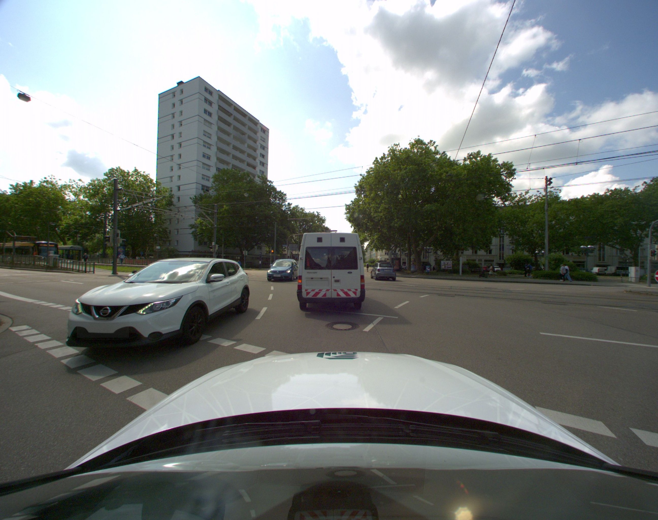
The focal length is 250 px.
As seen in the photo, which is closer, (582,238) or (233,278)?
(233,278)

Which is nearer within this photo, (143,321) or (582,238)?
(143,321)

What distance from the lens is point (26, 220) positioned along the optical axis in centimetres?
5605

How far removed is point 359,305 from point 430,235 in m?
39.4

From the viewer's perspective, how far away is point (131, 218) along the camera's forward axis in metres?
53.1

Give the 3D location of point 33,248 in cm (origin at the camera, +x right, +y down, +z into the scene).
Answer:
(-4138, -135, 3392)

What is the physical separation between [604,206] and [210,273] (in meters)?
67.2

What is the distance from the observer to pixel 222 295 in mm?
5608

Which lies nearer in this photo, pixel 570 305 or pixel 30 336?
pixel 30 336

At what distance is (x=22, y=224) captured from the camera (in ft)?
180

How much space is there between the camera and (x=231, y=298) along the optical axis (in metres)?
6.14

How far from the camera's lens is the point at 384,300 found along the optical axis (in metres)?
9.33

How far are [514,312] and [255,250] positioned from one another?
77.6 m

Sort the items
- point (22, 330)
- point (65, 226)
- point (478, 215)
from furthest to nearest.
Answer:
1. point (65, 226)
2. point (478, 215)
3. point (22, 330)

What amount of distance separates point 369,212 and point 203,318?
31435 millimetres

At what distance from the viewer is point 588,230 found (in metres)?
49.0

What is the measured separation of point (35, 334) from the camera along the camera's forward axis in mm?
4898

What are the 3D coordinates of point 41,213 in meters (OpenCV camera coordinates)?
(-62.10, -9.35, 52.36)

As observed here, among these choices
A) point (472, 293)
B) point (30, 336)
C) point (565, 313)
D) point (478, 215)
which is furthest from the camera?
point (478, 215)

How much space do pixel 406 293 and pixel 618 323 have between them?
21.3 feet

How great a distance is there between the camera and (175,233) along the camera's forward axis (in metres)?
62.9

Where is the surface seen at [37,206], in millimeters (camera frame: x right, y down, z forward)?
(-62530, -10859, 52009)

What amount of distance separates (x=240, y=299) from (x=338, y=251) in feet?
13.7
